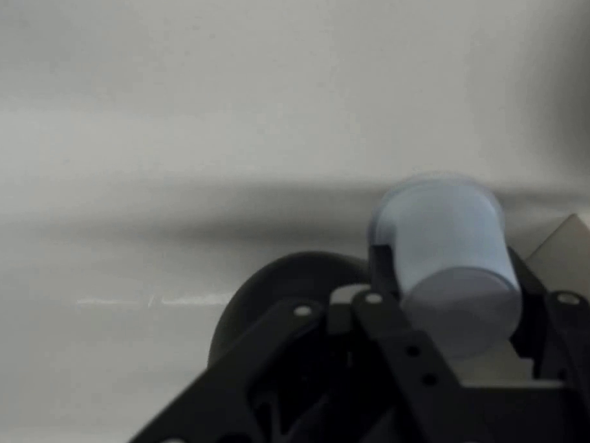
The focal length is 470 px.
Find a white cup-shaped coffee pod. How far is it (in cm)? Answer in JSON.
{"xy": [447, 238], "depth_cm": 14.8}
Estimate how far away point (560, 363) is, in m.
0.101
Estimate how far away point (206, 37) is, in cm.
16.8
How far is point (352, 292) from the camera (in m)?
0.148
